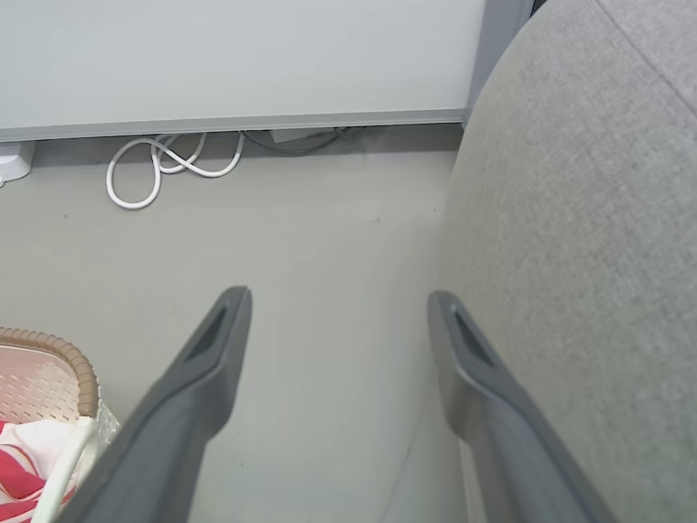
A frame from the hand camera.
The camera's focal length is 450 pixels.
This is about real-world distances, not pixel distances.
Operator: Determine the distance from the spot at pixel (184, 20) to the spot at pixel (379, 79).
Robot: around 9in
Operator: Determine the distance from the spot at pixel (141, 443) to the spot at pixel (162, 172).
Robot: around 26in
Operator: Determine the distance from the spot at pixel (481, 63) to the spot at pixel (63, 469).
Robot: around 23in
